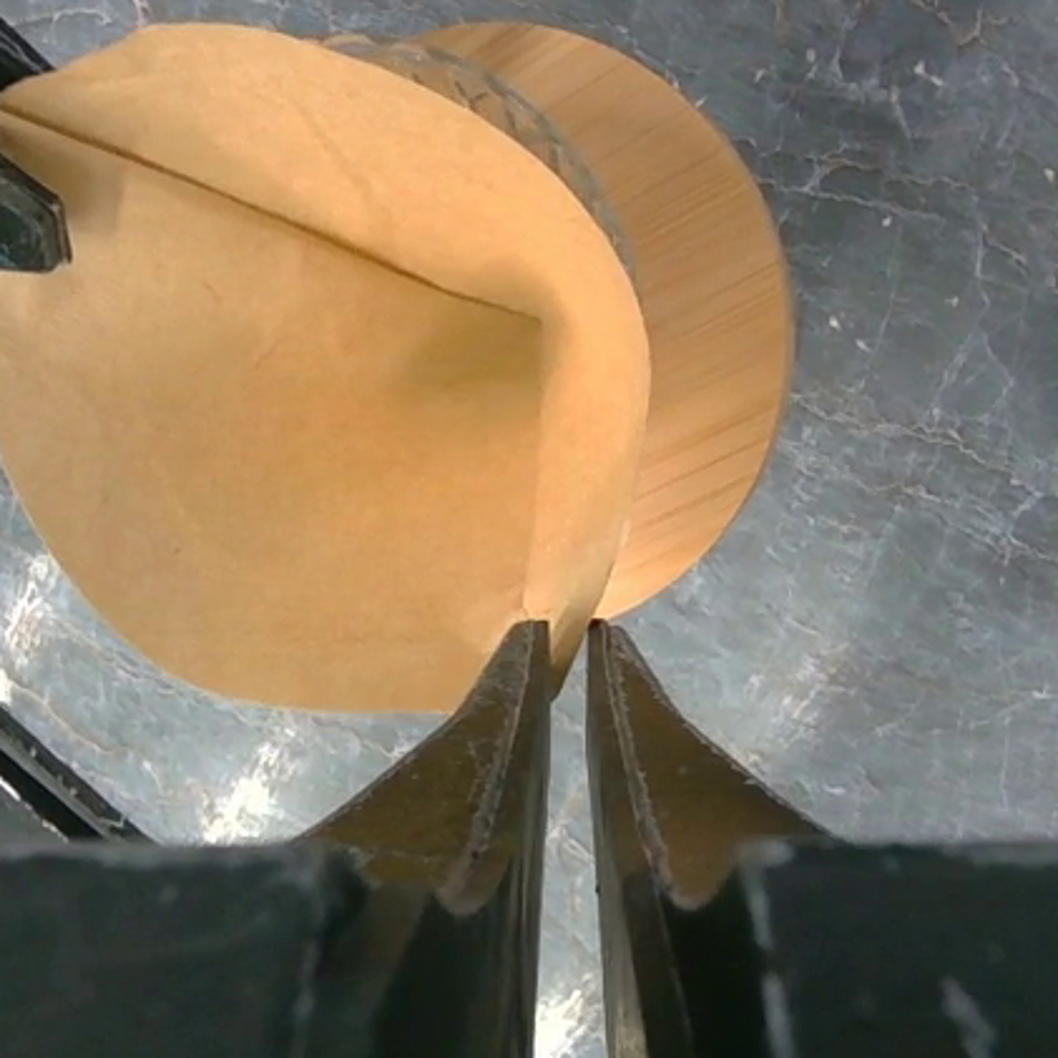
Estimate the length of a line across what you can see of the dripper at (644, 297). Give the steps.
True span ≈ 9.7 cm
Opposite edges: (555, 29), (723, 532)
Apparent span = √((723 − 555)² + (532 − 29)²) = 530 px
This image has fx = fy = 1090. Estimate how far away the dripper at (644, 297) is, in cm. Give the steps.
Depth = focal length × true span / apparent span = 1090 × 9.7 / 530 = 19.9 cm
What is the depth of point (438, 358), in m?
0.172
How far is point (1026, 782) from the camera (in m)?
0.340
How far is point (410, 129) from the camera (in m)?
0.136
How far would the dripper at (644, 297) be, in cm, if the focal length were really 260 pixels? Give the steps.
Depth = focal length × true span / apparent span = 260 × 9.7 / 530 = 4.8 cm
